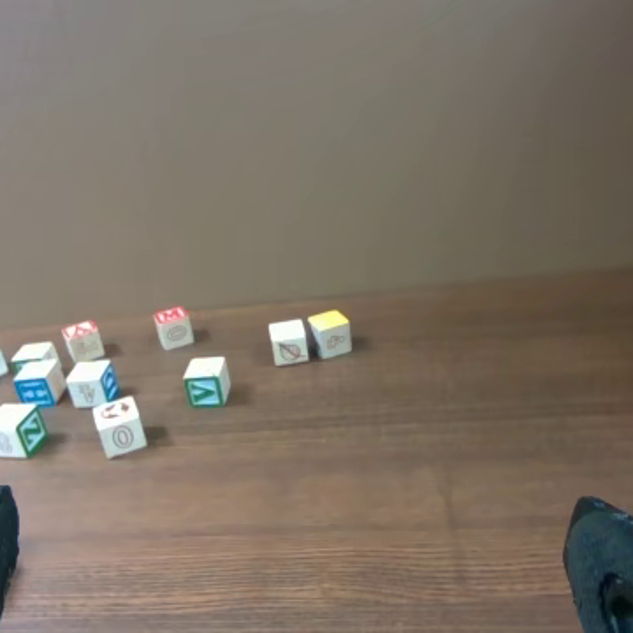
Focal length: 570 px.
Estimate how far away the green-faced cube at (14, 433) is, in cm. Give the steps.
Physical span ~ 4.0 cm
Opposite edges: (14, 405), (14, 458)
Span in the image = 458 - 405 = 53 px
Distance = focal length * physical span / span in the image = 570 * 4.0 / 53 = 43.0 cm
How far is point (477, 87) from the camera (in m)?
0.533
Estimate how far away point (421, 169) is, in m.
0.569
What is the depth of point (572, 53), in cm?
51.8
